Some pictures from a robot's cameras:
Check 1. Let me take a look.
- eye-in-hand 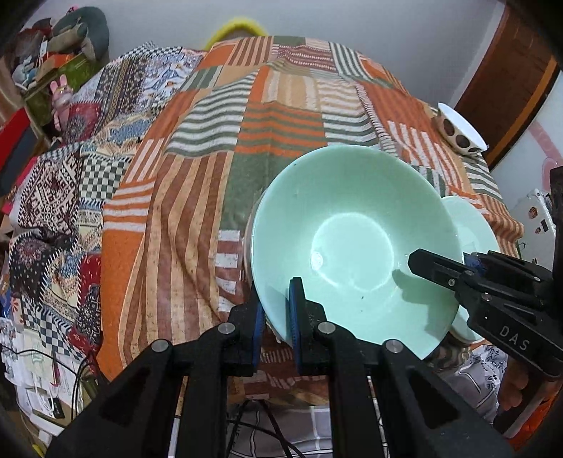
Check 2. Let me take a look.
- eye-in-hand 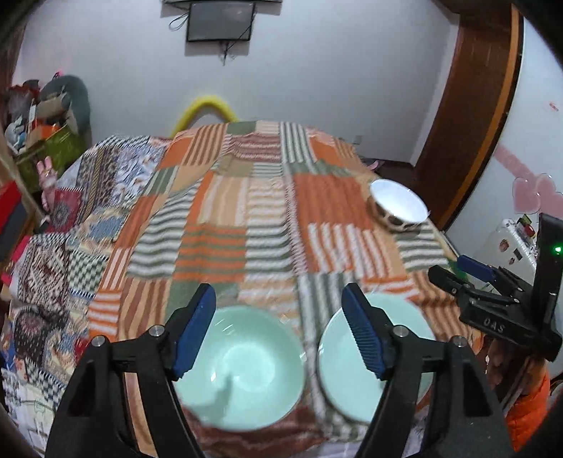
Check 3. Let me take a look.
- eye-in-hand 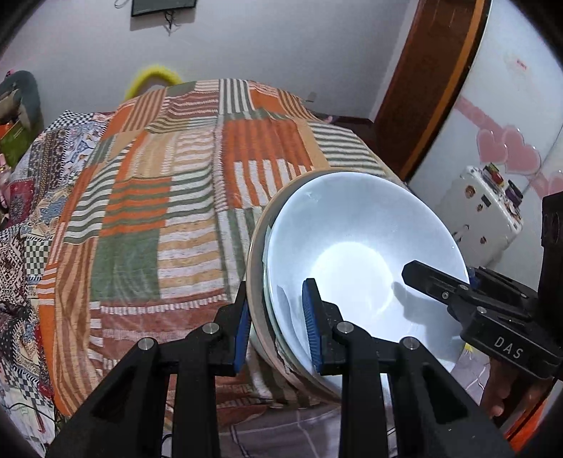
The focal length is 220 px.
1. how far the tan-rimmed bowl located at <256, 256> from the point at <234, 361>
5 centimetres
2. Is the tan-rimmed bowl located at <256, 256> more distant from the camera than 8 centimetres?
yes
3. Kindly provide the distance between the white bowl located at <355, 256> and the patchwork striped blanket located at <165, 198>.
29 centimetres
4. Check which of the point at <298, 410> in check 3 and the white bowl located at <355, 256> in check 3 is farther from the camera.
the point at <298, 410> in check 3
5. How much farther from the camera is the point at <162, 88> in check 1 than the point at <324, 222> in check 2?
7 centimetres
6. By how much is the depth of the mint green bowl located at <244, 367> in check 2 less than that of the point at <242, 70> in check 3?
102 centimetres
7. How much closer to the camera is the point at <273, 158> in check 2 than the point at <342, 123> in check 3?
136 centimetres
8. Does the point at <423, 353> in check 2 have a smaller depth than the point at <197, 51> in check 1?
yes
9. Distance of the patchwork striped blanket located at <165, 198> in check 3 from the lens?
30 centimetres
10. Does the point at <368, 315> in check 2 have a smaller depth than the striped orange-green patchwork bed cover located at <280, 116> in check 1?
yes
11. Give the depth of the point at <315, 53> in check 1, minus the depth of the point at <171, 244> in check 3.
26 centimetres
